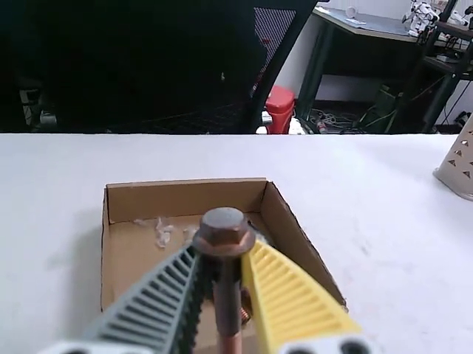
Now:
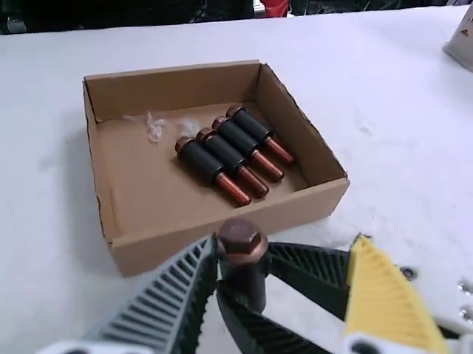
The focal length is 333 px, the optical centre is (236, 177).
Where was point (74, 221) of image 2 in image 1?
[72, 327]
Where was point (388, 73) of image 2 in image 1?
[383, 194]
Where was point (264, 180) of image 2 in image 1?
hidden
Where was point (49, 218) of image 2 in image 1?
[49, 322]
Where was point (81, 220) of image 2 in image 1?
[80, 327]
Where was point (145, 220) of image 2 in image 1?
hidden
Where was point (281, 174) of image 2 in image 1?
hidden
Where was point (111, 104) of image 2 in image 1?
[127, 208]
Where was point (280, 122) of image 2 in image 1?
[282, 237]
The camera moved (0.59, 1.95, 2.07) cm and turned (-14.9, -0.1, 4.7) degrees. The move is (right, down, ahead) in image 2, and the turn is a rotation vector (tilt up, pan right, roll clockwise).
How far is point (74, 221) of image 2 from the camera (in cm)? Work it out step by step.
Match in image 1: (72, 327)
Lens distortion: small
Corrected for the turn = (72, 327) rotated by (14.9, 0.1, -4.7) degrees = (94, 243)
Shift in y = 243 − 221 = 22 px
Pixels from centre = 243 − 177 = 66 px
Depth = (focal length × move down − pixels from centre × move ahead) / shift = (333 × 1.95 − 66 × 2.07) / 22 = (649.35 − 136.62) / 22 = 512.73 / 22 = 23.3 cm
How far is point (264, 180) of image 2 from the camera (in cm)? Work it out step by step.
Match in image 1: hidden, so can't triangulate
Depth by eye ≈ 27.1 cm
